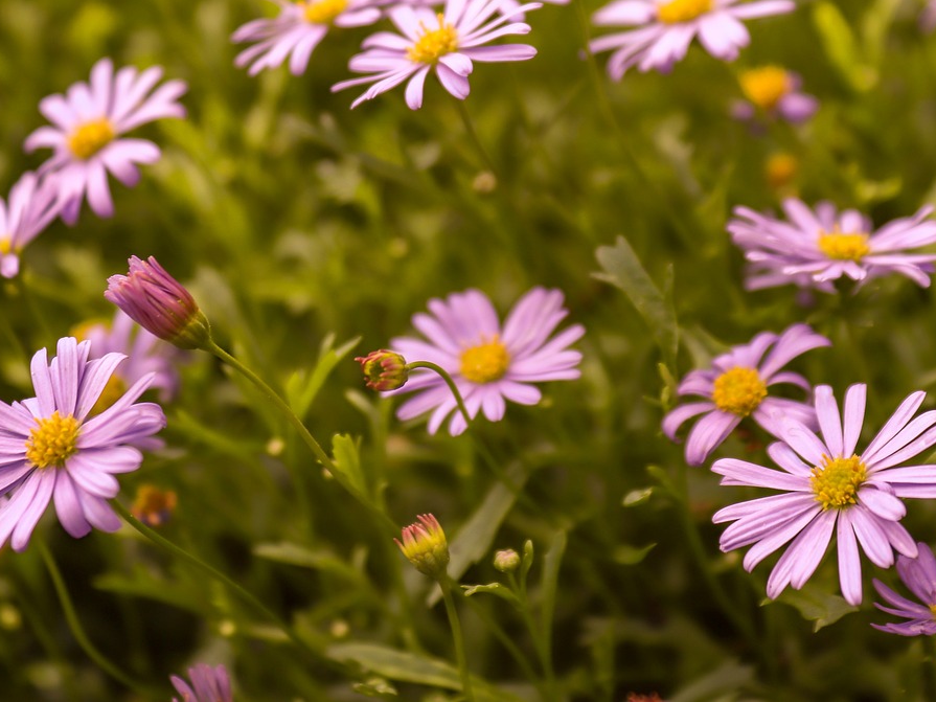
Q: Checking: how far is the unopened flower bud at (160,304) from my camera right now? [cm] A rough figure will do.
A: approximately 21 cm
